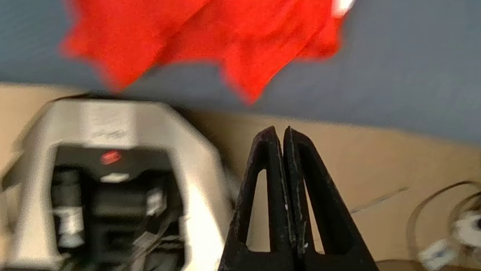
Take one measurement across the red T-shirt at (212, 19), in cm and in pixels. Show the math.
True span ≈ 27.3 cm
Edge pixels: (74, 19), (343, 19)
Span in the image = 343 - 74 = 269 px
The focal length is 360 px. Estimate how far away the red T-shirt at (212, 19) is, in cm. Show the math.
Distance from the camera = focal length × true span / span in the image = 360 × 27.3 / 269 = 36.5 cm
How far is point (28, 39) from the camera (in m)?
0.398
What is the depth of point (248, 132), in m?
0.962
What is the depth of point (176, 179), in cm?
81.9
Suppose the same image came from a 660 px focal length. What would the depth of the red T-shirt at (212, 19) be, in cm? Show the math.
Distance from the camera = focal length × true span / span in the image = 660 × 27.3 / 269 = 67.0 cm
